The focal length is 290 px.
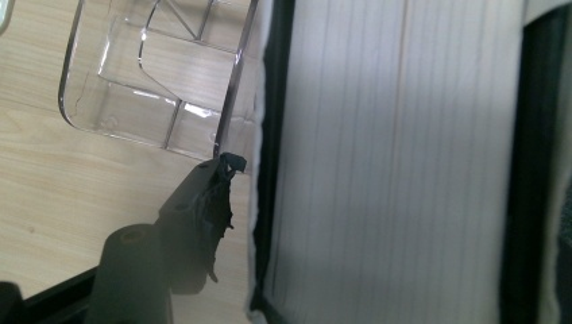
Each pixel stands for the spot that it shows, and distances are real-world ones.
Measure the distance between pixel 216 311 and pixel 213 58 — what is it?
0.223 meters

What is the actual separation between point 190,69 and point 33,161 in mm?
172

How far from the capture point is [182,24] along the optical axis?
0.870ft

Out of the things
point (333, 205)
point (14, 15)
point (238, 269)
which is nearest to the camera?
point (333, 205)

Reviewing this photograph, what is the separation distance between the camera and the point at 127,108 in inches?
10.47

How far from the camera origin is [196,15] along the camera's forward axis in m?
0.265

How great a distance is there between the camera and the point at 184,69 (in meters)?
0.264

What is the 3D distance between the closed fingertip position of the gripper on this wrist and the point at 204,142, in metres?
0.170

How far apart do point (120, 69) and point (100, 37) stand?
0.037m

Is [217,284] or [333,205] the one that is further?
[217,284]

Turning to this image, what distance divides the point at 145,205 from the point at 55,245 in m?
0.092

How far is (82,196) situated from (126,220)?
4.7cm

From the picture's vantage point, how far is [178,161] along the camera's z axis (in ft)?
0.857

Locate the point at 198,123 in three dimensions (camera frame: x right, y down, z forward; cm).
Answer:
(-7.7, -3.4, 26.1)

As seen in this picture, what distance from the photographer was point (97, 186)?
0.872 feet

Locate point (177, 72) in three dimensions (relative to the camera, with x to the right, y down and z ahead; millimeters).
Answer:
(-98, -81, 264)

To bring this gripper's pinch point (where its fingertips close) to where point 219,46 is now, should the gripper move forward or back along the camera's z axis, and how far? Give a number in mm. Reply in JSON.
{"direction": "forward", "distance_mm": 150}

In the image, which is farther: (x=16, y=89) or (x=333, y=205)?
(x=16, y=89)

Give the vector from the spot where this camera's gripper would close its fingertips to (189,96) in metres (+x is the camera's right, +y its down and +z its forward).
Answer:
(-0.095, -0.065, 0.150)

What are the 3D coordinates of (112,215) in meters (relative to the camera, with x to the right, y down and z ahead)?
(-0.156, 0.049, 0.264)

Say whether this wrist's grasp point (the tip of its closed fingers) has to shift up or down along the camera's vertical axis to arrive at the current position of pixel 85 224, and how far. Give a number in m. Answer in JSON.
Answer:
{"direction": "down", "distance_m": 0.051}

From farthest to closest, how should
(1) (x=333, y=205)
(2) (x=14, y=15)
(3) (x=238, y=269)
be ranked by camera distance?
(2) (x=14, y=15) > (3) (x=238, y=269) > (1) (x=333, y=205)

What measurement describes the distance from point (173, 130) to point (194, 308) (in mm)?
158

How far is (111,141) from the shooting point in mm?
266

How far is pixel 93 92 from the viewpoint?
0.268 meters

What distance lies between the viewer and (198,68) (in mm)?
263
